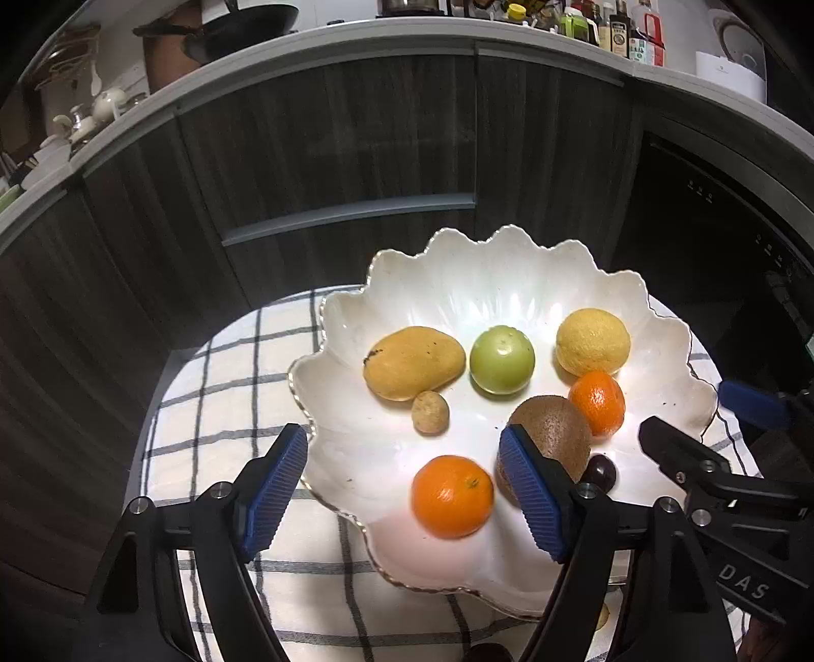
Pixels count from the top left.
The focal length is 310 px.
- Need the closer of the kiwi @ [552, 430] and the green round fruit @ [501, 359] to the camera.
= kiwi
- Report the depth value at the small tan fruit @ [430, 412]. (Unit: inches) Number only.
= 7.7
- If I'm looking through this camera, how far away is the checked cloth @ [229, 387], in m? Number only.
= 0.258
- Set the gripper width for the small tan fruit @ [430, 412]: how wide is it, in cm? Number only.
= 2.5
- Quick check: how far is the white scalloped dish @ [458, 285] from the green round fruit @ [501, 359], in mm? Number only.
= 95
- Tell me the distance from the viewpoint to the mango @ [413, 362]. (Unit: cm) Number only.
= 20.7
